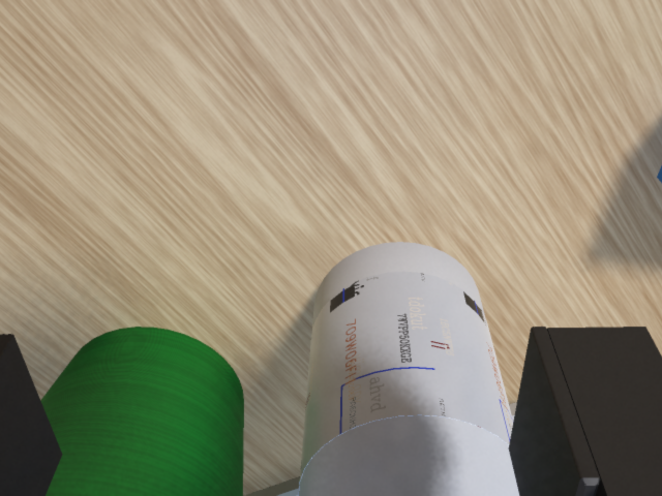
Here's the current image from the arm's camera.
| the bottle at x=403, y=381 offset from the gripper tips along pointing direction | 4.1 cm |
| sideways move to the bottle at x=403, y=381 | Right 2.1 cm |
| TCP lateral offset to the surface at x=38, y=240 | Left 7.9 cm |
| the surface at x=46, y=354 distance (gripper tips) | 15.6 cm |
| the surface at x=102, y=399 lateral displacement relative to the gripper | Left 5.5 cm |
| gripper approach distance the surface at x=102, y=399 | 6.1 cm |
